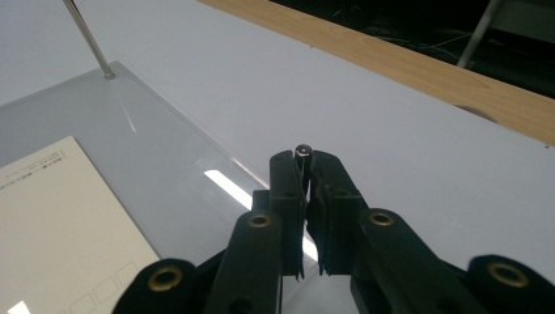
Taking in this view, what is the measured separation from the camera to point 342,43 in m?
0.33

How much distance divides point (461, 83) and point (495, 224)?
0.579 ft

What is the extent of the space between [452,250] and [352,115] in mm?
110

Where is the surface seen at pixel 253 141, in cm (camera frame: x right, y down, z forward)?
(-1.6, -1.0, 19.6)

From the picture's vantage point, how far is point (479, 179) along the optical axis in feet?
0.57

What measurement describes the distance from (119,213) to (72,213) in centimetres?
2.7

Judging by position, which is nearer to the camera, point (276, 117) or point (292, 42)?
point (276, 117)

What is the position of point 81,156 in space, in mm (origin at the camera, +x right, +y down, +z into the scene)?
(-129, 0, 187)

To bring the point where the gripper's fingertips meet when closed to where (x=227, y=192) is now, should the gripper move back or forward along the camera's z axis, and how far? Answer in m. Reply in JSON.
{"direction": "forward", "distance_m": 0.056}

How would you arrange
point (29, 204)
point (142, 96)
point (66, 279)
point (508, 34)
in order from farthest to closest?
point (508, 34), point (142, 96), point (29, 204), point (66, 279)

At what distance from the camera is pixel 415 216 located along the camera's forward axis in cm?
15.8

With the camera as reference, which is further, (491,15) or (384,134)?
(491,15)

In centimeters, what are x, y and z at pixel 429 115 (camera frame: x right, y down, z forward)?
(11.6, -3.1, 21.5)

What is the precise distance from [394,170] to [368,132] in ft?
0.12

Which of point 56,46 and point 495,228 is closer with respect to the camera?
point 495,228

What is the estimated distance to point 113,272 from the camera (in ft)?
0.45

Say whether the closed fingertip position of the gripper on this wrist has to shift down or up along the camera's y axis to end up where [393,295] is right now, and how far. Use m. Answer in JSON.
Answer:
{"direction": "down", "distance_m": 0.018}

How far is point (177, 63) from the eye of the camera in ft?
0.87

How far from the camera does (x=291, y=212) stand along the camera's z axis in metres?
0.08

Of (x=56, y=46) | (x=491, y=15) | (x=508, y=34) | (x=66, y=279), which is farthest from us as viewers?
(x=508, y=34)

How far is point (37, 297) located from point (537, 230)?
25.2 cm

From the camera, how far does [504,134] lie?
0.662ft

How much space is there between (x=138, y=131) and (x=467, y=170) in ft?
0.73

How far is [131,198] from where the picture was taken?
16.6 cm

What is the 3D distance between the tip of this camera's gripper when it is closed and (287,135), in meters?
0.09

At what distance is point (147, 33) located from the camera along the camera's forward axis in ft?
1.00

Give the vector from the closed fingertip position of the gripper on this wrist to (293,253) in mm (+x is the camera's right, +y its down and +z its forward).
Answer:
(-4, 19, -37)
